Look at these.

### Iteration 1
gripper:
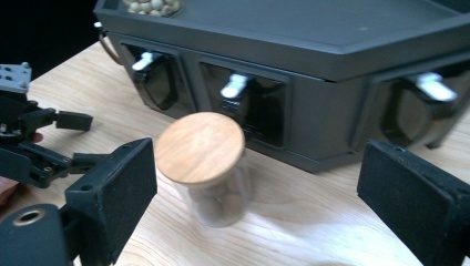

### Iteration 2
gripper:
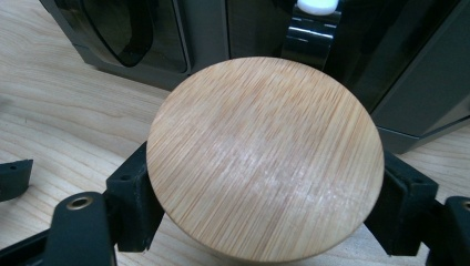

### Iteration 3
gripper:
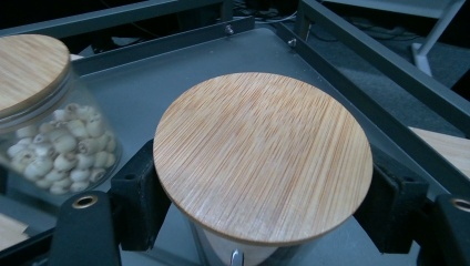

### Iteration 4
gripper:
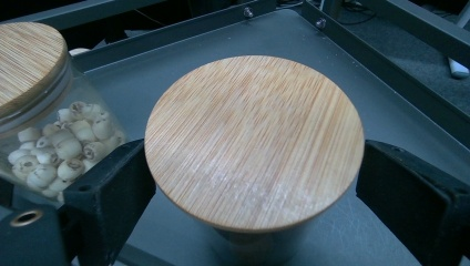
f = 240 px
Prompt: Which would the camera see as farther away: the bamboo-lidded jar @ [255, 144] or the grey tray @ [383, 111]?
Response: Given the bamboo-lidded jar @ [255, 144] and the grey tray @ [383, 111], the farther one from the lens is the grey tray.

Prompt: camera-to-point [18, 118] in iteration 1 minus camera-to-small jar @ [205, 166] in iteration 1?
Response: From the camera, point [18, 118] in iteration 1 is more distant than the small jar @ [205, 166] in iteration 1 by 5.8cm.

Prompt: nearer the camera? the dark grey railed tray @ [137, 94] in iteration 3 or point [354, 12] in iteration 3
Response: Comparing the dark grey railed tray @ [137, 94] in iteration 3 and point [354, 12] in iteration 3, the smaller distance from the camera belongs to the dark grey railed tray @ [137, 94] in iteration 3.

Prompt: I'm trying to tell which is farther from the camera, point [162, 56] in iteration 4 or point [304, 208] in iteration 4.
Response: When point [162, 56] in iteration 4 and point [304, 208] in iteration 4 are compared by camera distance, the farther is point [162, 56] in iteration 4.

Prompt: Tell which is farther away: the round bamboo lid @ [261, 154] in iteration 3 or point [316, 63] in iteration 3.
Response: Of the round bamboo lid @ [261, 154] in iteration 3 and point [316, 63] in iteration 3, the one farther from the camera is point [316, 63] in iteration 3.

